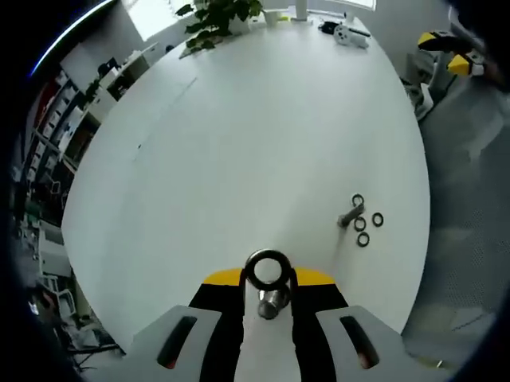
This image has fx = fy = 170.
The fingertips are 75 mm off the table.
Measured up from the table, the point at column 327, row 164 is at 0 mm.
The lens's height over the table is 207 mm.
